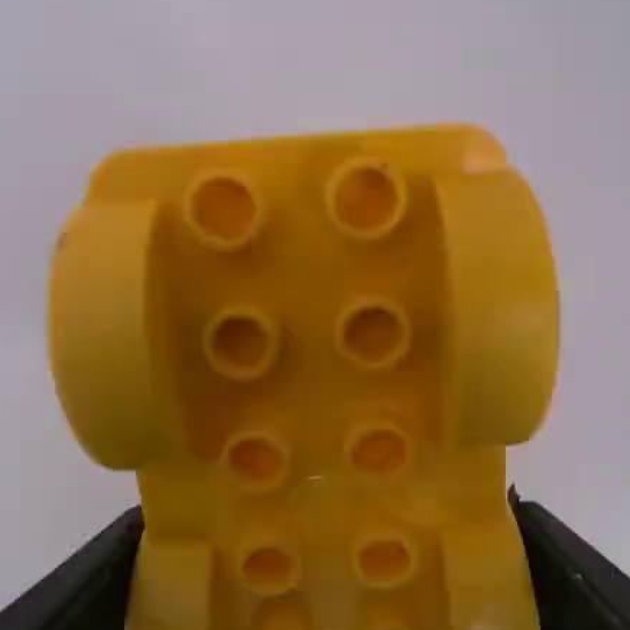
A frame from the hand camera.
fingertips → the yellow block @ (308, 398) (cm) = 3.4
